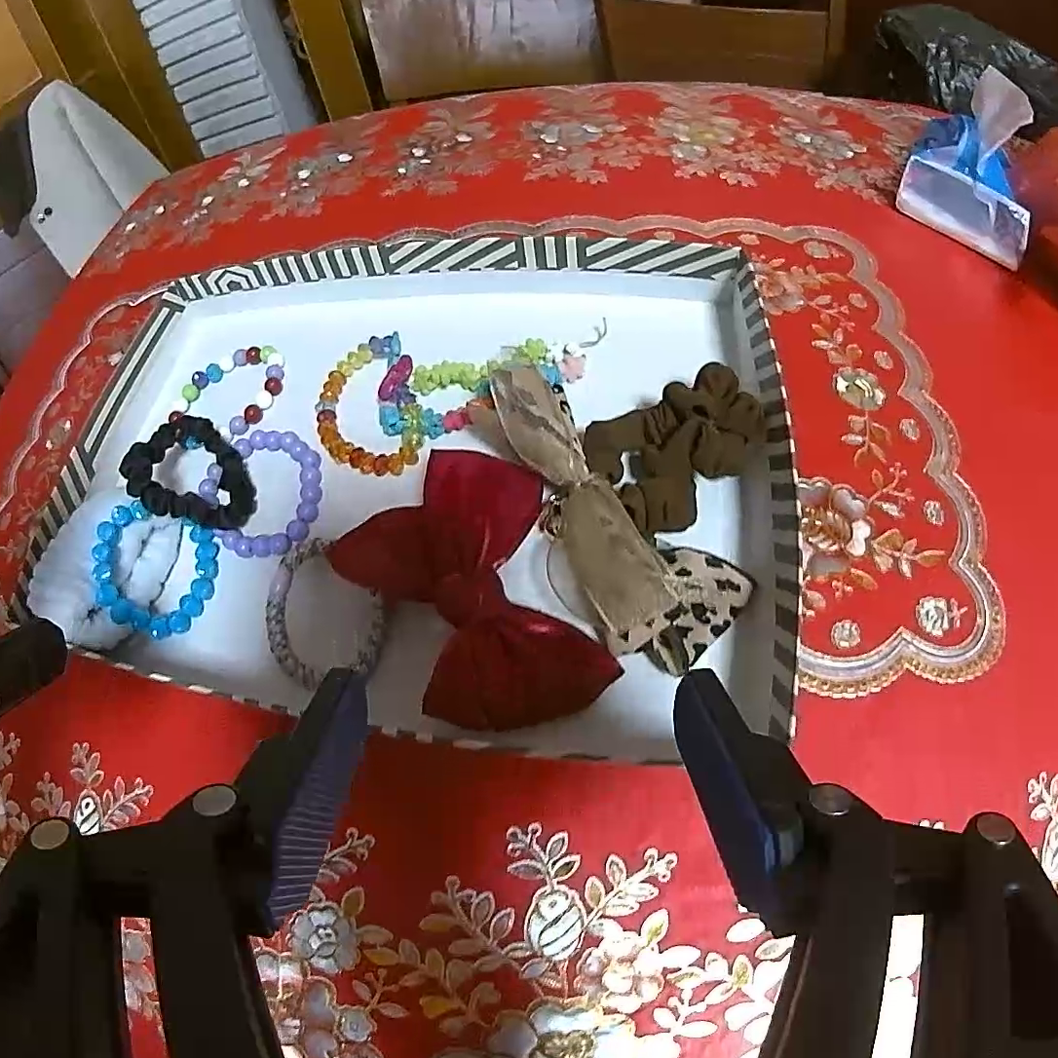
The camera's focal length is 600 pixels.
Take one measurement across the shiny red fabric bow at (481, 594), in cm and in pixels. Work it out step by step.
Physical span: about 9.0 cm
Endpoints: (422, 502), (559, 716)
Span in the image = sqrt((559 - 422)^2 + (716 - 502)^2) = 254 px
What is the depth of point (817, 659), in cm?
19.4
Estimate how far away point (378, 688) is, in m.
0.209
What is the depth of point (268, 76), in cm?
76.2
